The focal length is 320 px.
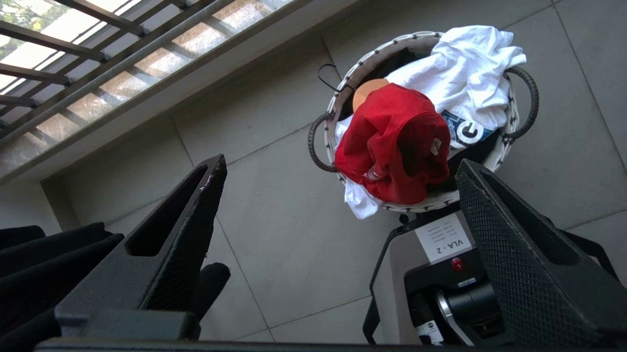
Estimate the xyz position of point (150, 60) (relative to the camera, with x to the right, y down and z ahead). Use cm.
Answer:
(-43.2, -31.5, 84.5)

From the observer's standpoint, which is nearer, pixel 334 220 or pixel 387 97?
pixel 387 97

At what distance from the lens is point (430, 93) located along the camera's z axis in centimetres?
66.9

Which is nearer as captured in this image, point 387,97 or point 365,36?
point 387,97

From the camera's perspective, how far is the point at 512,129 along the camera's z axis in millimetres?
628

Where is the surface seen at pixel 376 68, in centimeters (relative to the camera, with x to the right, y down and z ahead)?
(14.7, -25.5, 73.1)

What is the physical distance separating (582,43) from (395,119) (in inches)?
27.83

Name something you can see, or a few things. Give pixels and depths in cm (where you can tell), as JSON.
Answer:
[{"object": "white printed shirt", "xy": [465, 68], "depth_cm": 63.4}, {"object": "garment", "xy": [397, 142]}, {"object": "laundry basket", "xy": [509, 122], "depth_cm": 63.1}]

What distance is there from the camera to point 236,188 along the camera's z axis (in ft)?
3.748

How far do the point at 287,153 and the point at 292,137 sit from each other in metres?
0.059

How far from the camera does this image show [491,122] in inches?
24.87

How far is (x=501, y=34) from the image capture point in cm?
61.3

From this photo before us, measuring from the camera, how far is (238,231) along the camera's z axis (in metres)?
1.169

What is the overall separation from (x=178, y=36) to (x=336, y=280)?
2.990 feet

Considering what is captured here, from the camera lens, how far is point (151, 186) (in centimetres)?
119.3

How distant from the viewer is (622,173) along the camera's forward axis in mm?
885

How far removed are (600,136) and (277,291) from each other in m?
1.129
